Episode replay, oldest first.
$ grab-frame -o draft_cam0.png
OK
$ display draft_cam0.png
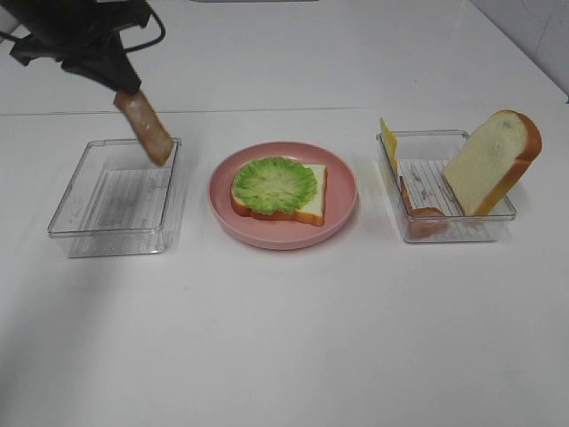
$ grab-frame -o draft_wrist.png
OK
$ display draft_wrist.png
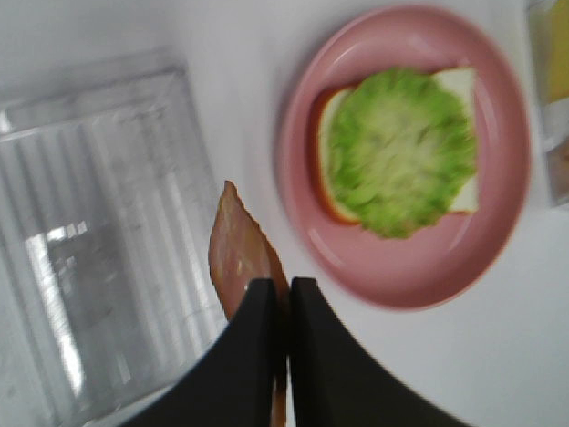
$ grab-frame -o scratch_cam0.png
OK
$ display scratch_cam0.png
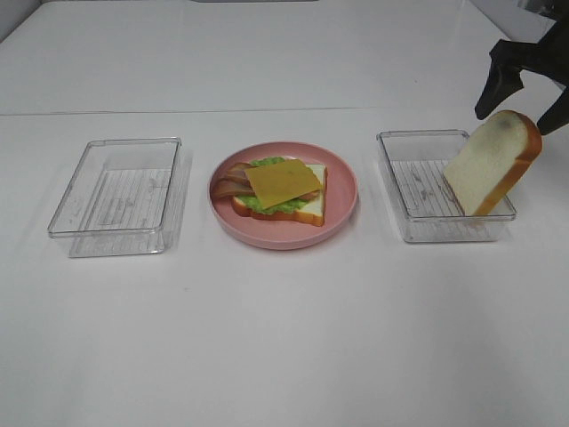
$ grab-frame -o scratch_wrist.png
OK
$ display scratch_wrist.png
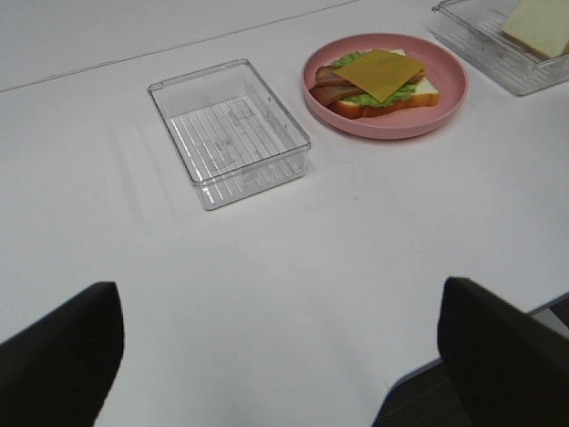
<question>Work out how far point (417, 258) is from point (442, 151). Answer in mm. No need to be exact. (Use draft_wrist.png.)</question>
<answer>Roughly 87 mm.</answer>
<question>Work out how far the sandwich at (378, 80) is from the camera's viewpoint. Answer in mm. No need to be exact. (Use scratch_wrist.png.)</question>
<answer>Depth: 554 mm.</answer>
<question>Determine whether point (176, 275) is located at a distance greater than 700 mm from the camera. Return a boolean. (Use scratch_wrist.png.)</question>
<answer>false</answer>
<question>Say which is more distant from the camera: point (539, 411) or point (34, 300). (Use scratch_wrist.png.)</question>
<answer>Point (34, 300), it's more distant.</answer>
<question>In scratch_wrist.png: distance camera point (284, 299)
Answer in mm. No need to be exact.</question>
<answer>409 mm.</answer>
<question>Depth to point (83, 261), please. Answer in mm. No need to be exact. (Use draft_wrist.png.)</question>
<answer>Approximately 276 mm.</answer>
